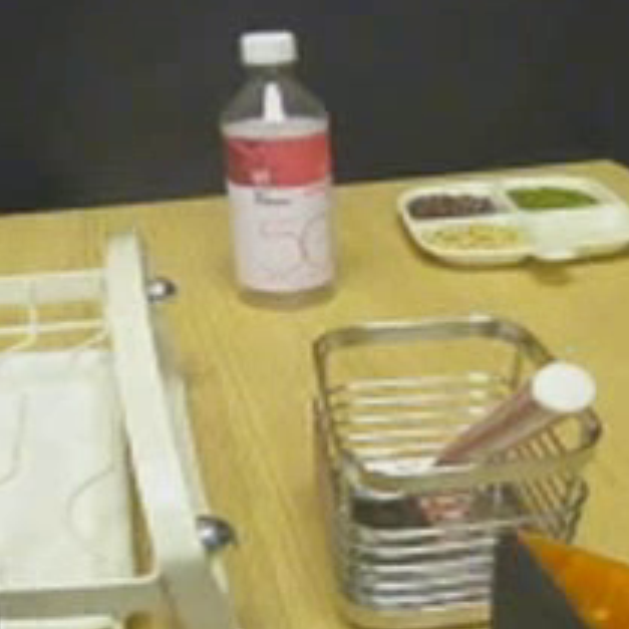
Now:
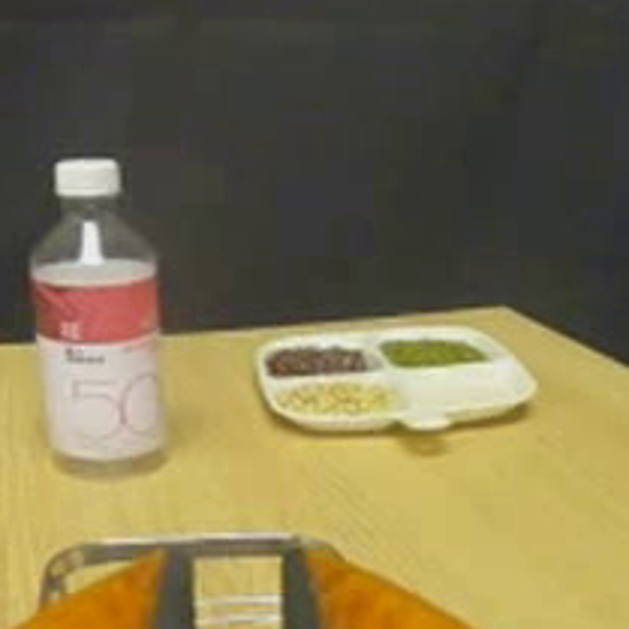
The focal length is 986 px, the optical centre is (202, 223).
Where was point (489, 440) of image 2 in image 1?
[607, 273]
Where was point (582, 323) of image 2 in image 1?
out of view
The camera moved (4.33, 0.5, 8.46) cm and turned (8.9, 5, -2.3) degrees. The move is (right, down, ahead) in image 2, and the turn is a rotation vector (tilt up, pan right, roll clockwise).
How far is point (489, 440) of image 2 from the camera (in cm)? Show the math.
Same point in image 1: (607, 273)
Lens distortion: too large to triangulate
Depth by eye ≈ 48.4 cm
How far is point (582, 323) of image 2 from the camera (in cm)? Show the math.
Same point in image 1: out of view, so can't triangulate
Depth by eye ≈ 76.8 cm
